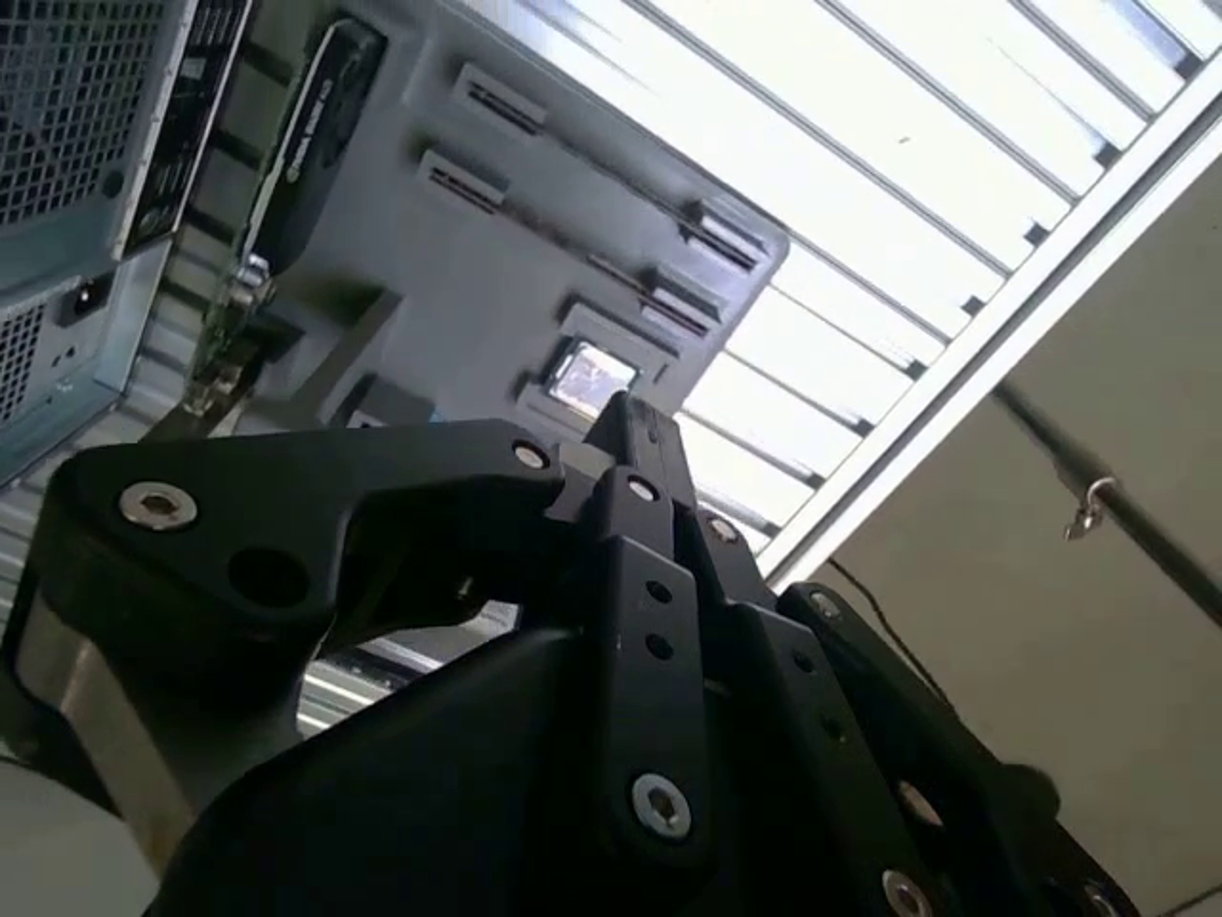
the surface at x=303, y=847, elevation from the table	31.8 centimetres
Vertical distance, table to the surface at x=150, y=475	28.8 centimetres
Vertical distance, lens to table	34.9 centimetres
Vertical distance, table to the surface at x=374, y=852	31.7 centimetres
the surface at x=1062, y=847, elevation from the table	30.0 centimetres
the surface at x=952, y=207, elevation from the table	0.0 centimetres
